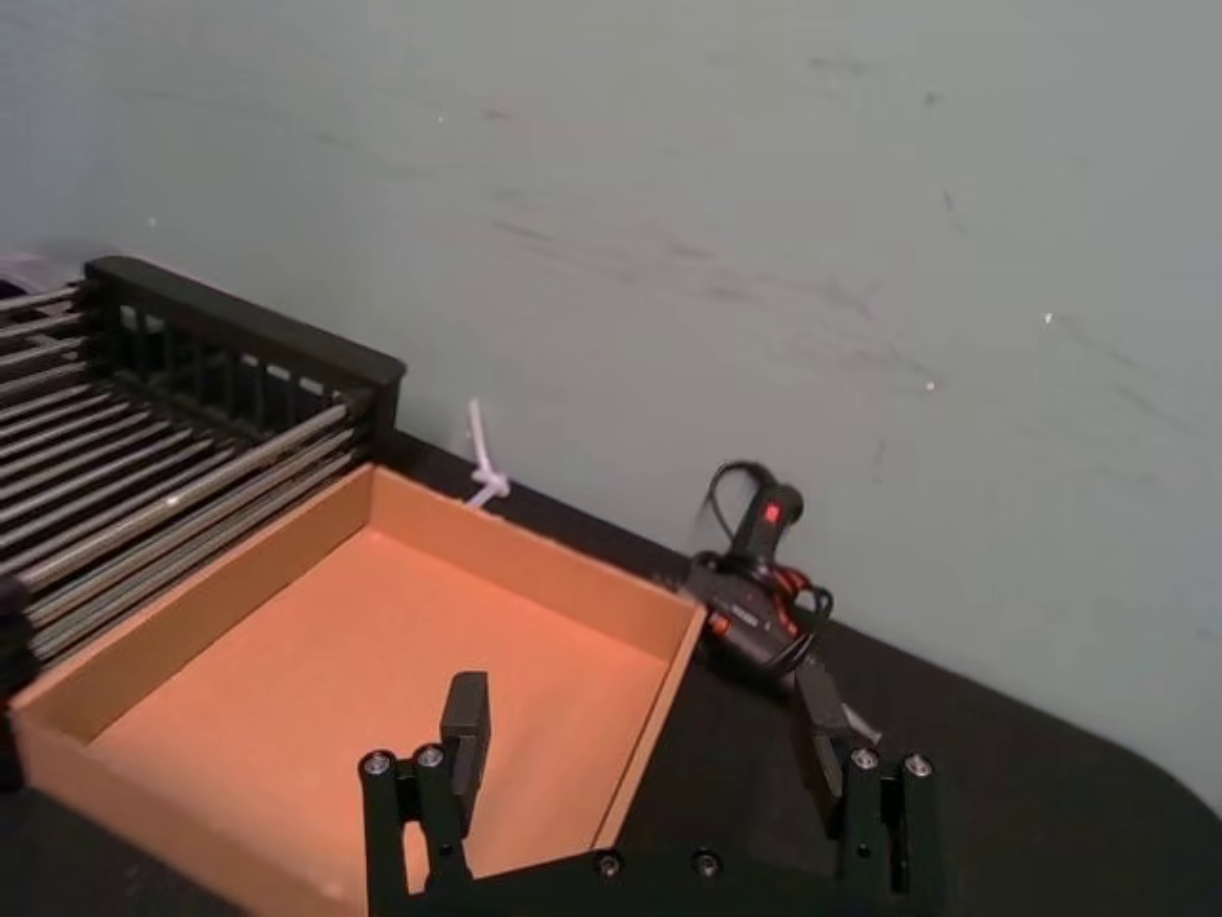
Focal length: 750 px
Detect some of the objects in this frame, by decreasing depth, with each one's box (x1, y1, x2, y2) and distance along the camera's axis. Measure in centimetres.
white plastic stick: [466, 399, 510, 508]; 47.8 cm
black metal dish rack: [0, 256, 405, 785]; 45.2 cm
black soldering gun: [685, 462, 832, 692]; 38.5 cm
orange open box: [15, 466, 703, 915]; 29.7 cm

